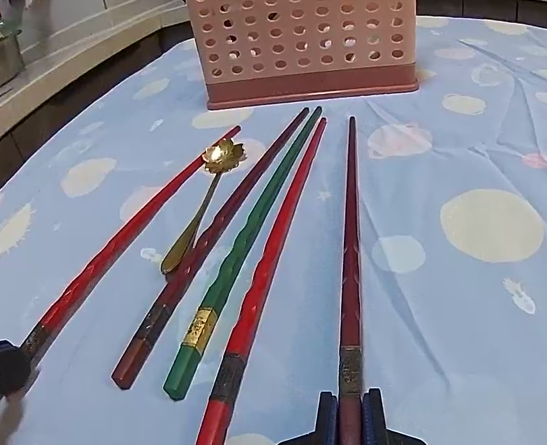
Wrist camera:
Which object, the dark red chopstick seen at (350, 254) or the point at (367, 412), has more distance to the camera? Looks like the dark red chopstick seen at (350, 254).
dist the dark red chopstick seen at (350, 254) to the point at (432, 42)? About 384 mm apart.
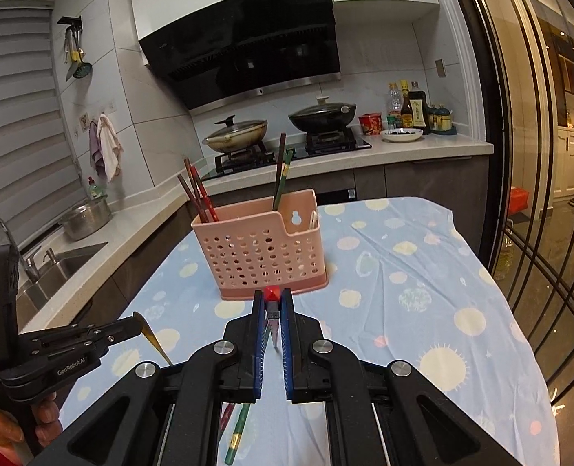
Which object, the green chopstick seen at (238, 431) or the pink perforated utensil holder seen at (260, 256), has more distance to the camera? Looks like the pink perforated utensil holder.
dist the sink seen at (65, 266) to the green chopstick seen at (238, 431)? About 962 mm apart.
